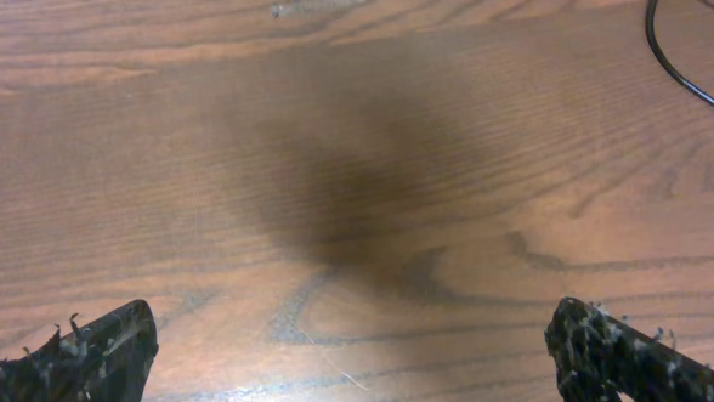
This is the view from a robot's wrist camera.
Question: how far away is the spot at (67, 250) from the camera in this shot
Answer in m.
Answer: 0.262 meters

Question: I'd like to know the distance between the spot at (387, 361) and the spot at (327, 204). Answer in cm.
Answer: 11.2 centimeters

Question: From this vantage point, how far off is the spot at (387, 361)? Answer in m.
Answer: 0.254 meters

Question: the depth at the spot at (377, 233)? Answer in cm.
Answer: 27.8 centimeters

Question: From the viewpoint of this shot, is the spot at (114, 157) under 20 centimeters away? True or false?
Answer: false

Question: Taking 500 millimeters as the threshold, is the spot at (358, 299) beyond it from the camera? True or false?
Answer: false

